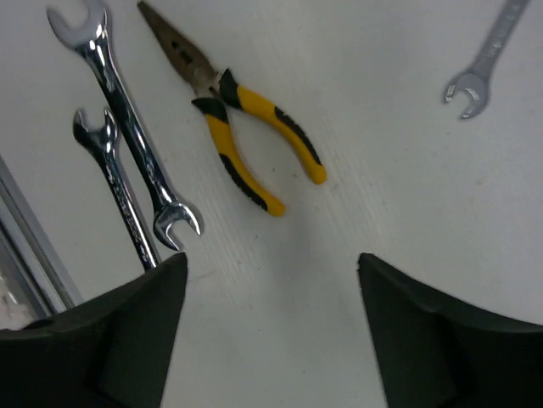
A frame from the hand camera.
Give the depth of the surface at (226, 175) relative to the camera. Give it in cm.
23.7
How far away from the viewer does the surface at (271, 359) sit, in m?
0.263
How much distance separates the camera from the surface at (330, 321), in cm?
25.8
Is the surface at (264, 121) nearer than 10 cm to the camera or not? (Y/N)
N
